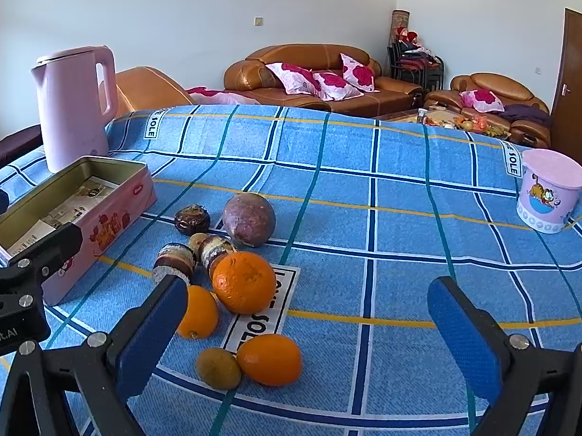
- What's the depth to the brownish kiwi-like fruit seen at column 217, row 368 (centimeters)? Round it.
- Close to 14 cm.
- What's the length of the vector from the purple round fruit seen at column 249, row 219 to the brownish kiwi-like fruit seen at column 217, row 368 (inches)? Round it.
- Straight line: 5 in.
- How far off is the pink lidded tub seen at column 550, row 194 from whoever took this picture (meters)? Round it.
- 0.27 m.
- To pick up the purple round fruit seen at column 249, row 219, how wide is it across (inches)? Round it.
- That'd be about 2 in.
